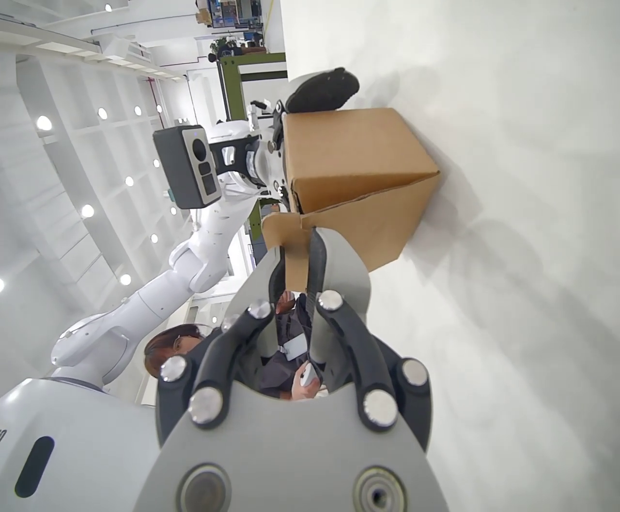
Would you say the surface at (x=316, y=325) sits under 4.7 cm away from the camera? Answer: no
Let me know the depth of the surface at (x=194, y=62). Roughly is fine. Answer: about 546 cm
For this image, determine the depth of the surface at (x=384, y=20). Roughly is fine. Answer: about 15 cm
